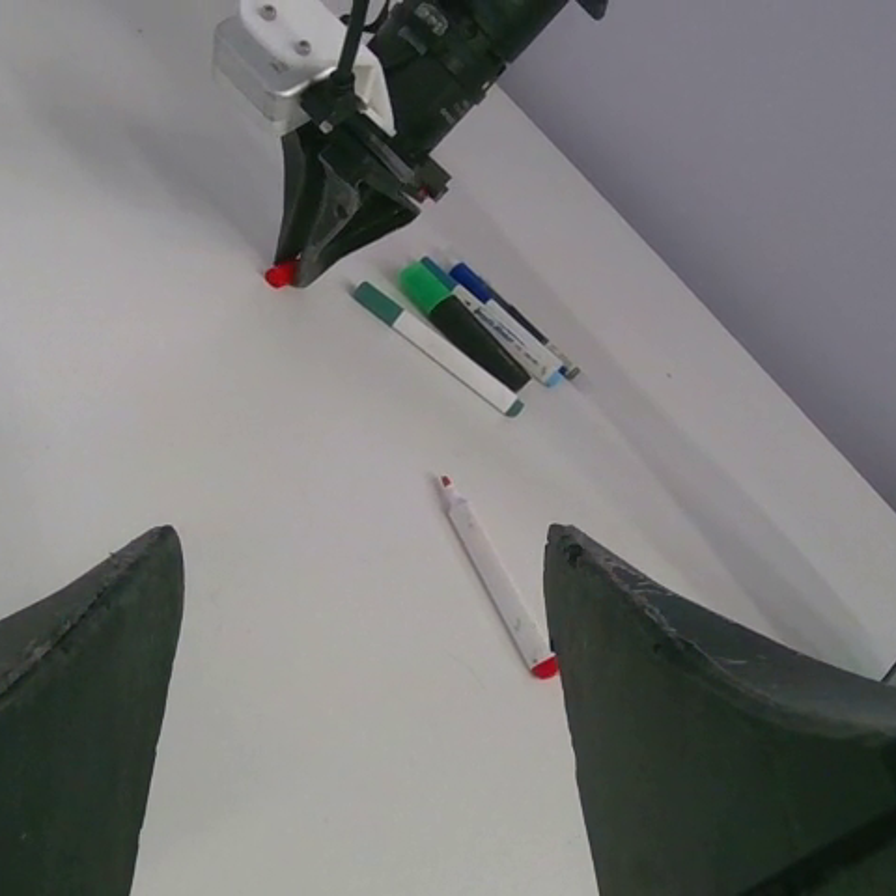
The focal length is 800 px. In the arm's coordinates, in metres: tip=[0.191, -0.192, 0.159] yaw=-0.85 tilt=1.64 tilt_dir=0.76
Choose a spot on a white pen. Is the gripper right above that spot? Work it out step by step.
White pen: pixel (469, 532)
Where the gripper would land: (136, 816)
Offset right in the picture ≈ 0.134 m
Offset up in the picture ≈ 0.157 m
Picture right, in the arm's axes = (cos(yaw), sin(yaw)) = (cos(-0.85), sin(-0.85)) = (0.660, -0.751)
Picture up, in the arm's axes = (-sin(yaw), cos(yaw)) = (0.751, 0.660)
Move = offset right × picture right + offset up × picture up = 0.134 × (0.660, -0.751) + 0.157 × (0.751, 0.660) = (0.206, 0.003) m
Target = tip + move = (0.191, -0.192) + (0.206, 0.003) = (0.397, -0.189) m
Length of the move = √(0.206² + 0.003²) = 0.206 m
Lined up (within 0.02 m)? 0.206 ≥ 0.02, so no
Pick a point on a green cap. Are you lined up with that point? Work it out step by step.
Green cap: pixel (424, 288)
Where the gripper would land: (136, 816)
Offset right in the picture ≈ 0.111 m
Offset up in the picture ≈ 0.335 m
Picture right, in the arm's axes = (cos(yaw), sin(yaw)) = (cos(-0.85), sin(-0.85)) = (0.660, -0.751)
Picture up, in the arm's axes = (-sin(yaw), cos(yaw)) = (0.751, 0.660)
Move = offset right × picture right + offset up × picture up = 0.111 × (0.660, -0.751) + 0.335 × (0.751, 0.660) = (0.325, 0.138) m
Target = tip + move = (0.191, -0.192) + (0.325, 0.138) = (0.516, -0.054) m
Length of the move = √(0.325² + 0.138²) = 0.353 m
Lined up (within 0.02 m)? 0.353 ≥ 0.02, so no
